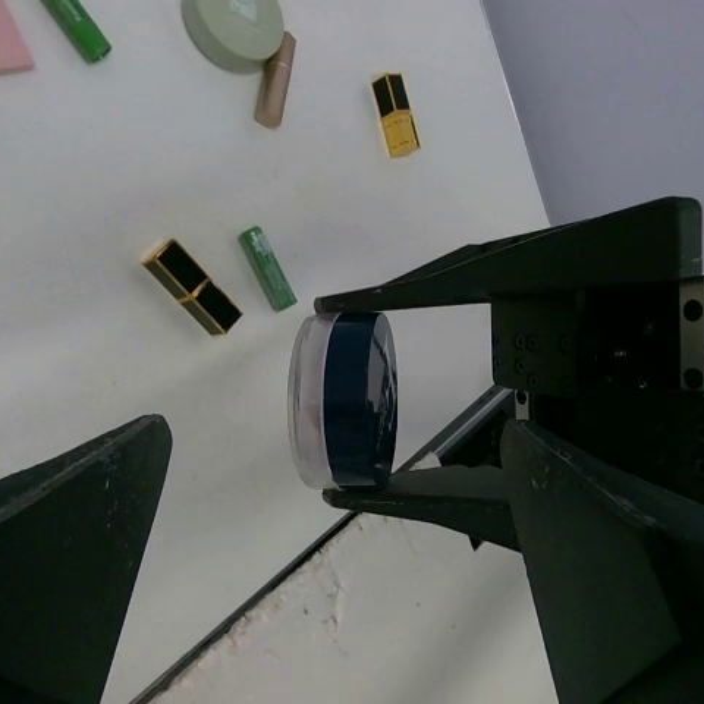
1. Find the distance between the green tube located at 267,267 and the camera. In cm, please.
44.8 cm
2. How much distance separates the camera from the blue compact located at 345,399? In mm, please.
185 mm
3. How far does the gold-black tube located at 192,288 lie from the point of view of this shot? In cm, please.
40.1 cm
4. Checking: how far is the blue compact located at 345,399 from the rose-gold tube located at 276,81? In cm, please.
37.0 cm
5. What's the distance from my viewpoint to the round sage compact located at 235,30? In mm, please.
427 mm
